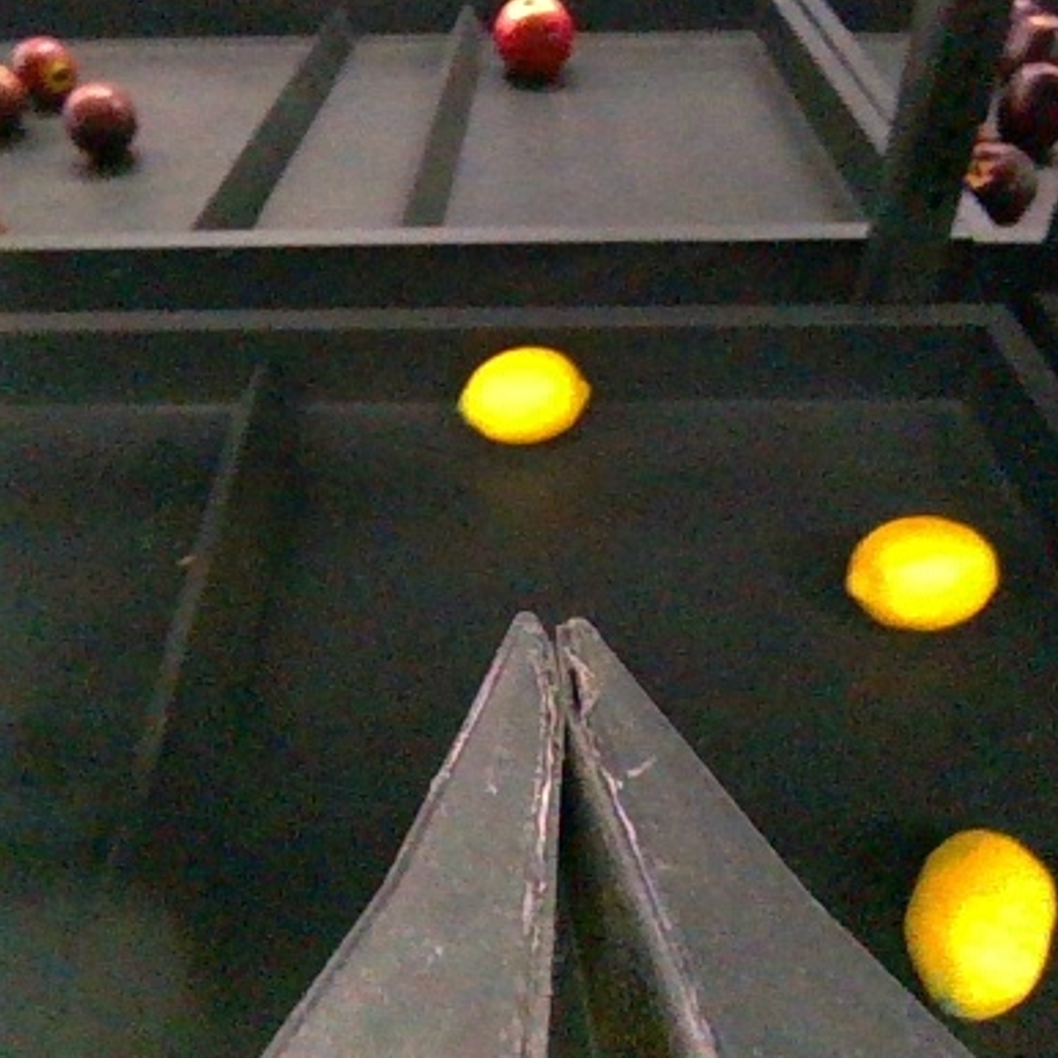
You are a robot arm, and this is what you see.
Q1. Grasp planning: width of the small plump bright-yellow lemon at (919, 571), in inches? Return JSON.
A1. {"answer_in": 3.3}

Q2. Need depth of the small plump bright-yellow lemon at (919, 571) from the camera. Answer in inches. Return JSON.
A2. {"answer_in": 24.1}

